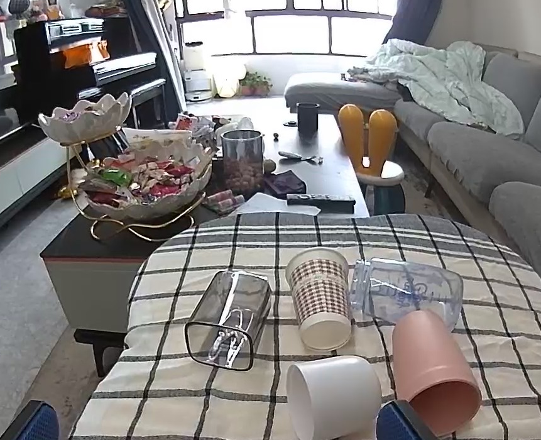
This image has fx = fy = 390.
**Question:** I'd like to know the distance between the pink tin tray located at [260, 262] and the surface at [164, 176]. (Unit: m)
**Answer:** not in the image

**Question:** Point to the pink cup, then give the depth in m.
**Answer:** [435, 374], 0.264 meters

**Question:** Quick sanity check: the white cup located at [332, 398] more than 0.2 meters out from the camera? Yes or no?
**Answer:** yes

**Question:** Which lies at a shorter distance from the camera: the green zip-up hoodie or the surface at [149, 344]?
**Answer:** can't see any green zip-up hoodie

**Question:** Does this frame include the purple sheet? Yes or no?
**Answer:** no

